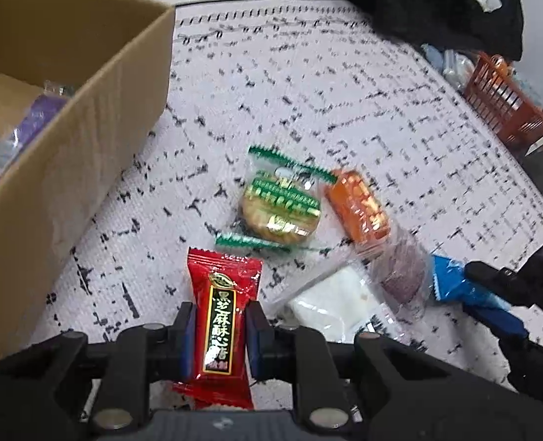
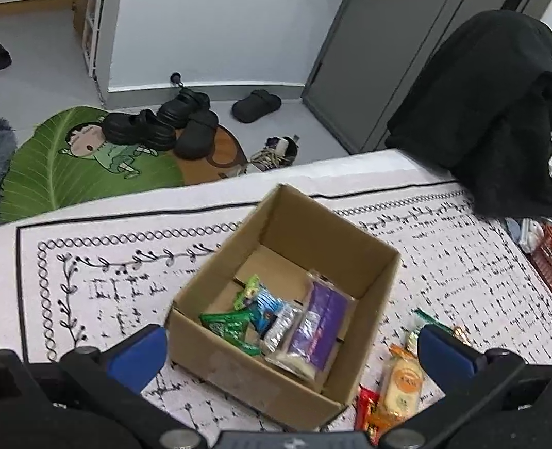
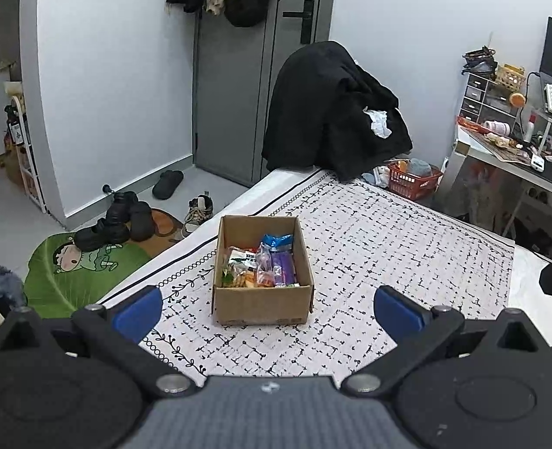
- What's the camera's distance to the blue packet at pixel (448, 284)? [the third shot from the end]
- 227 mm
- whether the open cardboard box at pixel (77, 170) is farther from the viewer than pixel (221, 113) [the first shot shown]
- no
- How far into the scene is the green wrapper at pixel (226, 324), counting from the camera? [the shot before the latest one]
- 343 mm
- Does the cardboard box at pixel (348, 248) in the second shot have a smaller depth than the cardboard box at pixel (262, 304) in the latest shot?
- yes
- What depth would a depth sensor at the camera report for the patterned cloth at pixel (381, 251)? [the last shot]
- 711 mm
